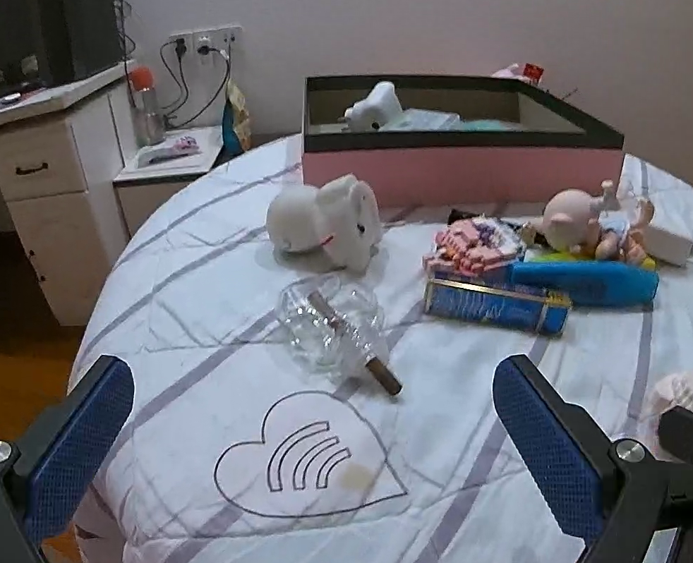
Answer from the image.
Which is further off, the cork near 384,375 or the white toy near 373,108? the white toy
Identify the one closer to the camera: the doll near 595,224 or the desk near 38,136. the doll
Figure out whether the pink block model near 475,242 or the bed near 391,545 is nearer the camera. the bed
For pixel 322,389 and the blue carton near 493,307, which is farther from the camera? the blue carton near 493,307
